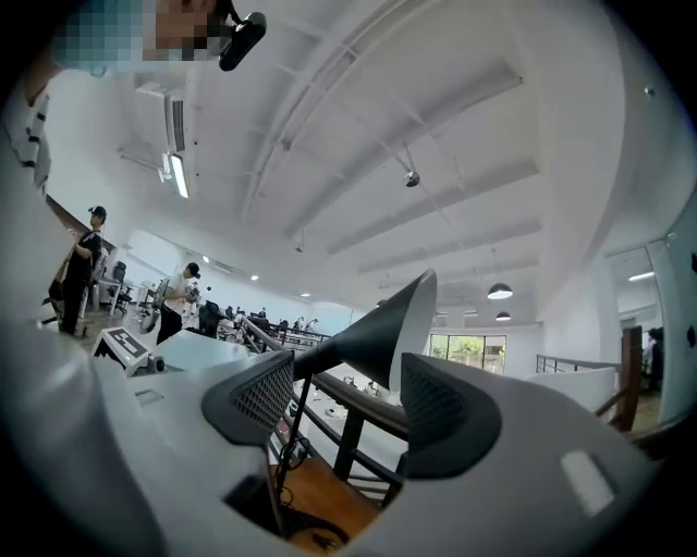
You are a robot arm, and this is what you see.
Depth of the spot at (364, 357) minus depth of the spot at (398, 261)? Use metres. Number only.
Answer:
-5.0
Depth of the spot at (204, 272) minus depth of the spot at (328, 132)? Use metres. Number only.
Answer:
2.7
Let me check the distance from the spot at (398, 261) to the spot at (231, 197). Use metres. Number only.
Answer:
5.2
